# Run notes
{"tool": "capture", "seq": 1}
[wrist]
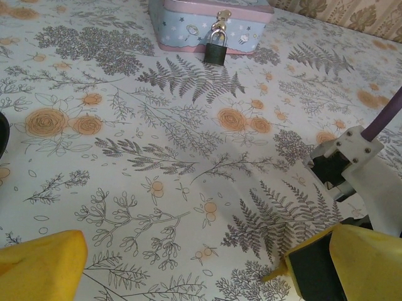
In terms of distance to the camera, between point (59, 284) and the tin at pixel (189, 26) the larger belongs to the tin at pixel (189, 26).
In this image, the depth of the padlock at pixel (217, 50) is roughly 37 cm.
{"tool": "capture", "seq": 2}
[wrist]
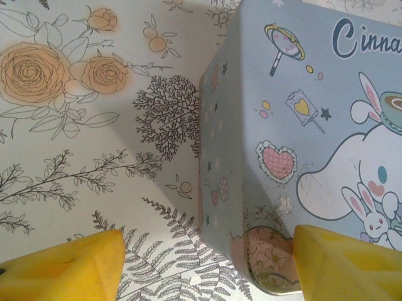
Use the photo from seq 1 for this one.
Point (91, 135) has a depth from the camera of 26 cm.
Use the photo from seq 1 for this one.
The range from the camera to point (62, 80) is 29 cm.
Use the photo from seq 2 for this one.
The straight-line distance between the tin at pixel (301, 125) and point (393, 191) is 6 cm.
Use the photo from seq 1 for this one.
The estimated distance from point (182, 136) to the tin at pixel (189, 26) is 17 cm.
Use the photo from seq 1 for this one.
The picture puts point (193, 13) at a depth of 33 cm.
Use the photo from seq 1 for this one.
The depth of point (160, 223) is 23 cm.
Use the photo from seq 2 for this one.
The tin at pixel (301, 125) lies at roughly 11 cm from the camera.
